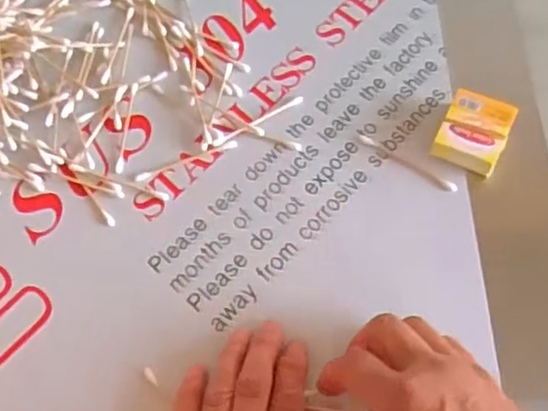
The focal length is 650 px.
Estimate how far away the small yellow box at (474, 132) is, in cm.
42.5
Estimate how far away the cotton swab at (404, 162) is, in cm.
43.2
